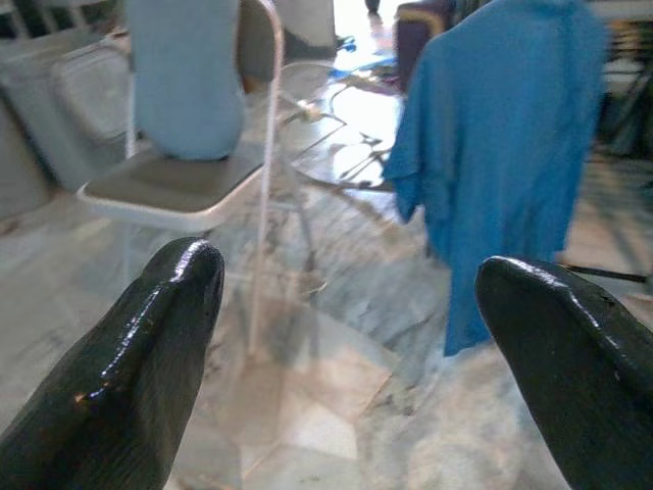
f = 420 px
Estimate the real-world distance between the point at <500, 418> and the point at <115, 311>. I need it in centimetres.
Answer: 91.0
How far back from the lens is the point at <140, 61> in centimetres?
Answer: 87.8
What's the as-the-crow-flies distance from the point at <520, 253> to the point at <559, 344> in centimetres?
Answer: 68.6
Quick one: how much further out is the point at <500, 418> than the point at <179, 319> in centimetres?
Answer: 75.2
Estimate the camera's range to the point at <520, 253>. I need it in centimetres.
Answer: 69.8
